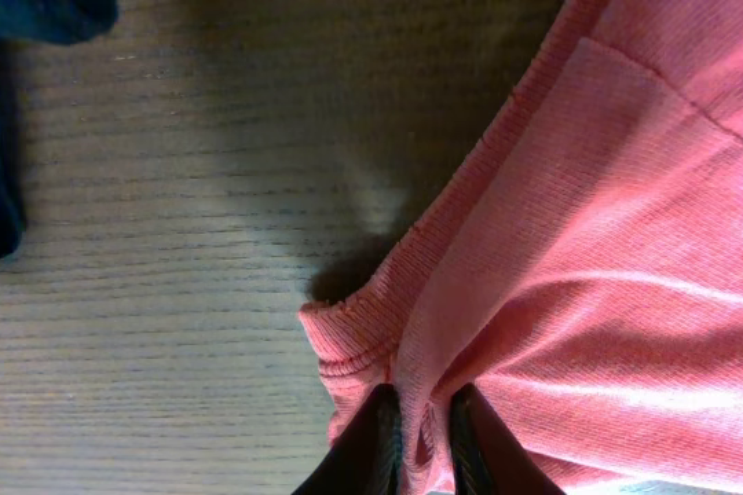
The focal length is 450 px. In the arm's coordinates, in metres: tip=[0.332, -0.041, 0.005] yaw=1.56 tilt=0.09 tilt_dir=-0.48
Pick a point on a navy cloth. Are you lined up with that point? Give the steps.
Navy cloth: pixel (57, 21)
Where the gripper would land: (421, 406)
Error right in the picture ≈ -0.044 m
Error up in the picture ≈ 0.074 m
Picture right, in the arm's axes = (cos(yaw), sin(yaw)) = (cos(1.56), sin(1.56)) = (0.011, 1.000)
Picture up, in the arm's axes = (-sin(yaw), cos(yaw)) = (-1.000, 0.011)
Move = error right · picture right + error up · picture up = -0.044 · (0.011, 1.000) + 0.074 · (-1.000, 0.011) = (-0.074, -0.043) m
Target = tip + move = (0.332, -0.041) + (-0.074, -0.043) = (0.258, -0.084) m
Distance to move = √((-0.074)² + (-0.043)²) = 0.086 m
Lined up (within 0.02 m)? 0.086 ≥ 0.02, so no
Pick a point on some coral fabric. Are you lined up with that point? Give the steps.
Coral fabric: pixel (619, 281)
Where the gripper would land: (421, 406)
Error right in the picture ≈ 0.040 m
Error up in the picture ≈ 0.026 m
Picture right, in the arm's axes = (cos(yaw), sin(yaw)) = (cos(1.56), sin(1.56)) = (0.011, 1.000)
Picture up, in the arm's axes = (-sin(yaw), cos(yaw)) = (-1.000, 0.011)
Move = error right · picture right + error up · picture up = 0.040 · (0.011, 1.000) + 0.026 · (-1.000, 0.011) = (-0.026, 0.040) m
Target = tip + move = (0.332, -0.041) + (-0.026, 0.040) = (0.306, -0.001) m
Distance to move = √((-0.026)² + 0.040²) = 0.048 m
Lined up (within 0.02 m)? 0.048 ≥ 0.02, so no
